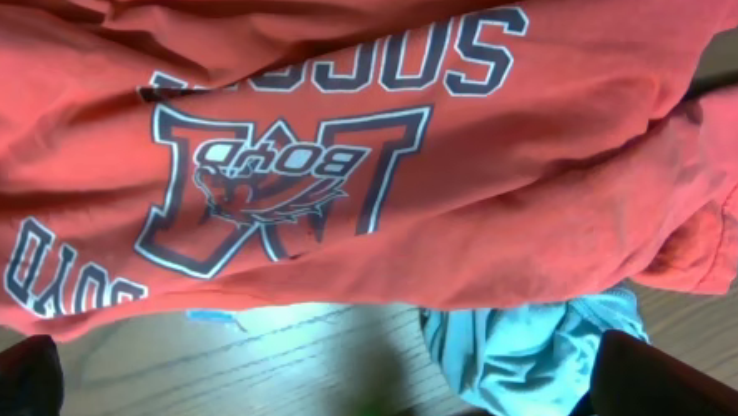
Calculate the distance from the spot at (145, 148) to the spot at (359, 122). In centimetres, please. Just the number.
13

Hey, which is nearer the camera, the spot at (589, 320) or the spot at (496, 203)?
spot at (496, 203)

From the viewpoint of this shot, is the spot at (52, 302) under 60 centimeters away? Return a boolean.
true

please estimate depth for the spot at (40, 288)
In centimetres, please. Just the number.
30

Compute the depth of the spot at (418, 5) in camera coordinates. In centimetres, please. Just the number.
29

